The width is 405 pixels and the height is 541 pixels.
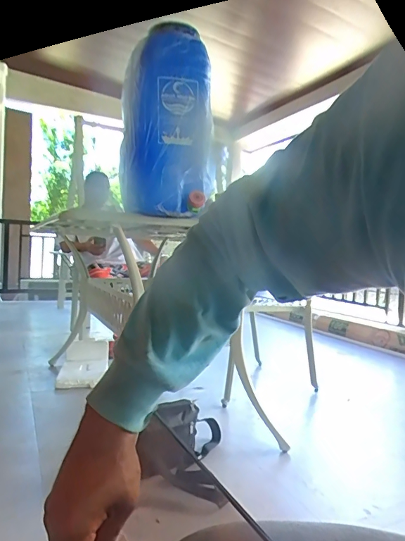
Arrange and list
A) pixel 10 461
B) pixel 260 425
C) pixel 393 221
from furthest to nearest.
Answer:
pixel 260 425, pixel 10 461, pixel 393 221

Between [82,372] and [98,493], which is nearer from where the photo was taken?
[98,493]

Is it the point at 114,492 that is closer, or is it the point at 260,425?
the point at 114,492

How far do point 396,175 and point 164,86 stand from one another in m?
0.78

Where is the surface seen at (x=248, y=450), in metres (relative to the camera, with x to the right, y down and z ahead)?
(0.158, 0.615, 1.366)

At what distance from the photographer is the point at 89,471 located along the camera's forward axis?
0.35m

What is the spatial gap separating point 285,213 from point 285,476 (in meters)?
1.21

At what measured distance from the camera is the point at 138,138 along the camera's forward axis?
3.116ft

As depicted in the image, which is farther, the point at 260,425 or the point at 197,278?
the point at 260,425

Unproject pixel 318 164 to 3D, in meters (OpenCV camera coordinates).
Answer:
(0.084, -0.076, 0.288)

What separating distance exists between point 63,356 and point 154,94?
173.7cm

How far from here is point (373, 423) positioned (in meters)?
1.89

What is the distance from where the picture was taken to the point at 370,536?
0.34 metres

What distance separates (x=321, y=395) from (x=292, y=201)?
6.018 feet

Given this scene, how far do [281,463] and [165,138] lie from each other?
43.22 inches

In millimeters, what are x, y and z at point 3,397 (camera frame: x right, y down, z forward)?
(-849, 543, 1706)

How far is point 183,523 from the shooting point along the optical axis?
0.96 m

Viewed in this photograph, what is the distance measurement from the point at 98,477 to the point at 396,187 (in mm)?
324

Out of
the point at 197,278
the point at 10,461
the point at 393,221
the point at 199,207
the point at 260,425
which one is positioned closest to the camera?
the point at 393,221

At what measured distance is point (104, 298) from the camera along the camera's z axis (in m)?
1.68

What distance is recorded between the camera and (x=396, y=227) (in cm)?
23.9

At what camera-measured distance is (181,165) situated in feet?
3.01

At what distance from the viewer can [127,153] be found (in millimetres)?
1013
